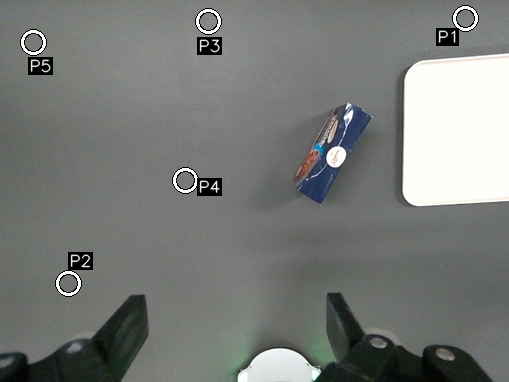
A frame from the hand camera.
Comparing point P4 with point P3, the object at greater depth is point P4.
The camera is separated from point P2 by 65 cm.
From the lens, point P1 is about 48 cm away.
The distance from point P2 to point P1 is 88 cm.
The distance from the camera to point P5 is 51 cm.
